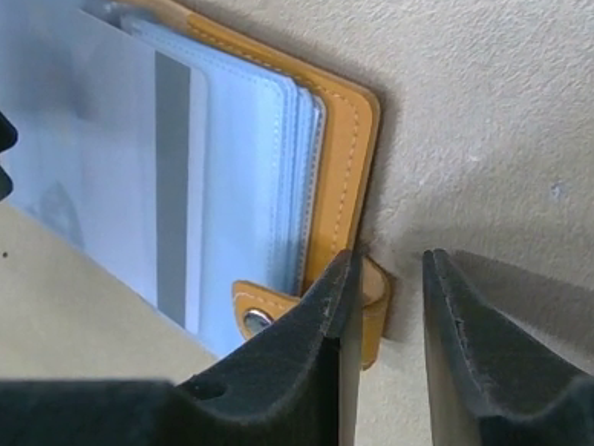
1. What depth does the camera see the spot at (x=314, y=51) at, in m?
~0.151 meters
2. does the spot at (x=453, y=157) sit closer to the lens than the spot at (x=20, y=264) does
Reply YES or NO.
YES
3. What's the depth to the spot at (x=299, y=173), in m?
~0.154 meters
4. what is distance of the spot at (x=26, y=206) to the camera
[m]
~0.252 meters
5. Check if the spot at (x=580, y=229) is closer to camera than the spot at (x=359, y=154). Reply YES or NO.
YES
